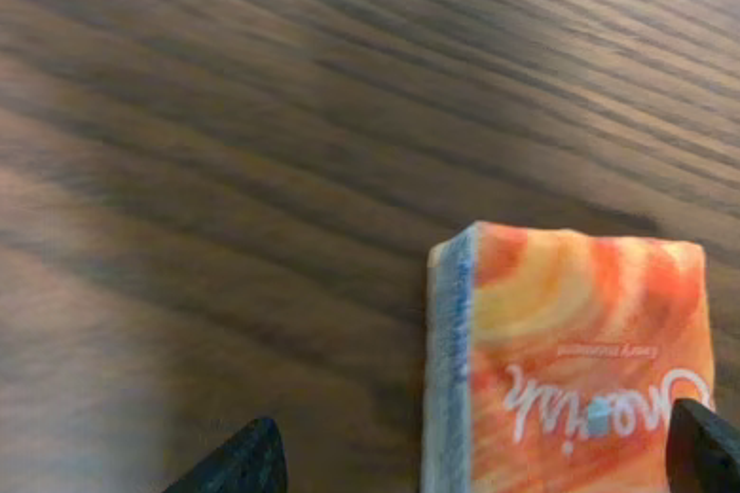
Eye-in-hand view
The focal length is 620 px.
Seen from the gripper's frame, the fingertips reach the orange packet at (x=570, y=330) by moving 2.0 cm right, 0.8 cm up and 2.7 cm forward.
